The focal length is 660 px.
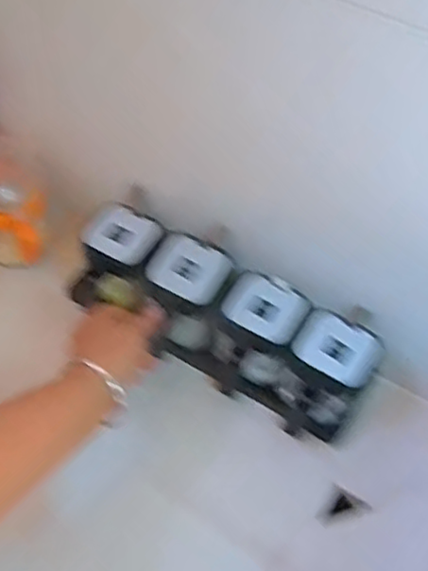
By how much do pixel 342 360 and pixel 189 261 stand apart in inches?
6.86

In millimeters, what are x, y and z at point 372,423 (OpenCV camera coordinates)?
(159, 143, 681)

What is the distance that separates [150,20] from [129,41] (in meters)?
0.030

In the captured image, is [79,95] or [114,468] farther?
[79,95]

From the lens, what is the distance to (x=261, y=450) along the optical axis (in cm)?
67.3

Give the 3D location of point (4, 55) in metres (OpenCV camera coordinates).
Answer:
(-0.213, -0.229, 0.670)

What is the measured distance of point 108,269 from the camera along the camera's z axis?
67.9 centimetres

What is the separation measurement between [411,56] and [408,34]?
27 mm

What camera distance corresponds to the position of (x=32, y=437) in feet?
1.514

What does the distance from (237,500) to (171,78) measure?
473 mm

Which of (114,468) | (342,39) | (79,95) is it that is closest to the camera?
(114,468)

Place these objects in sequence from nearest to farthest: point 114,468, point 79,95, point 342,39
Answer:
point 114,468 → point 79,95 → point 342,39

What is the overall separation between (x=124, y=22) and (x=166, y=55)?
61 mm

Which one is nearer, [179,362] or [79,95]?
[179,362]

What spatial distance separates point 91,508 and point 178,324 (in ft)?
0.665

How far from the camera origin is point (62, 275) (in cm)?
74.0

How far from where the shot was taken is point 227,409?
67.3 centimetres

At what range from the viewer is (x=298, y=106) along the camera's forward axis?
828 millimetres

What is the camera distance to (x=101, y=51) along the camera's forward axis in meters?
0.727

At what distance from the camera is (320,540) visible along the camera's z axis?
23.75 inches

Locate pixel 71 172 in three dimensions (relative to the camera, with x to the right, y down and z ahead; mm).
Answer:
(-169, -130, 773)

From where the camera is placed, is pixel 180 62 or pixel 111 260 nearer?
pixel 111 260

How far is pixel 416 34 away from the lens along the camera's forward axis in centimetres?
82.8
